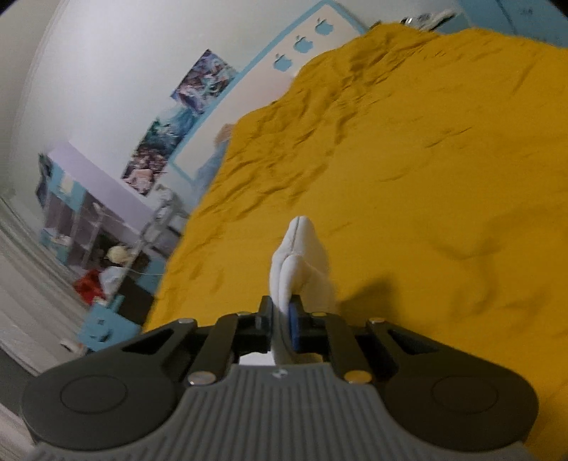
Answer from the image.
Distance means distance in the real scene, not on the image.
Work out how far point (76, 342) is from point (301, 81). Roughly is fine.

Approx. 280 centimeters

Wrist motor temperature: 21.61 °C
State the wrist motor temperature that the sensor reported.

21.61 °C

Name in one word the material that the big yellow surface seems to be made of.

Fabric

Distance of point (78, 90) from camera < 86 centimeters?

No

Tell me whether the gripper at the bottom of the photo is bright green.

No, it's black.

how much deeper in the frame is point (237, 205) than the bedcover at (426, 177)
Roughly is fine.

Approx. 69 centimeters

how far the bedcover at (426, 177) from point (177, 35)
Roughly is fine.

Approx. 175 centimeters

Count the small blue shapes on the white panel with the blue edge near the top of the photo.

Three

